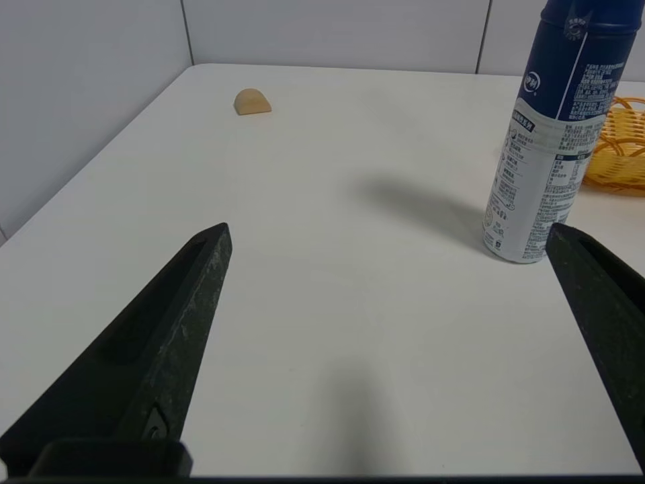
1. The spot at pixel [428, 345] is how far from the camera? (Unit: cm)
Close to 22.9cm.
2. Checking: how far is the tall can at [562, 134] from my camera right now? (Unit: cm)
About 22.3cm.
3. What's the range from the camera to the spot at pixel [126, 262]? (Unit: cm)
Approximately 28.7cm.
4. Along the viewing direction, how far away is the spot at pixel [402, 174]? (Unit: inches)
About 14.7in.
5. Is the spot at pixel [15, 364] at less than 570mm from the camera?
Yes.
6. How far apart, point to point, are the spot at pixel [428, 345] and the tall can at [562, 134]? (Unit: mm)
They're about 134mm apart.
